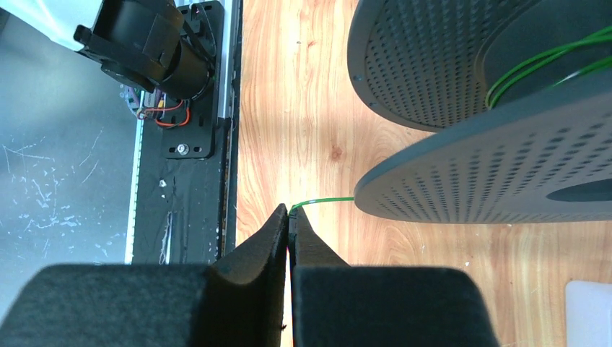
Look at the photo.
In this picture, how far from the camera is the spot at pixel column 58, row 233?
Approx. 42.2 centimetres
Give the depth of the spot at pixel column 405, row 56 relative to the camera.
Approx. 13.4 centimetres
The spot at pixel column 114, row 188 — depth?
Approx. 40.4 centimetres
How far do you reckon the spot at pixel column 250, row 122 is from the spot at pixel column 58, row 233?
Approx. 31.5 centimetres
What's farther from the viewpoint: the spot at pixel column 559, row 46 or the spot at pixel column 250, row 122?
The spot at pixel column 250, row 122
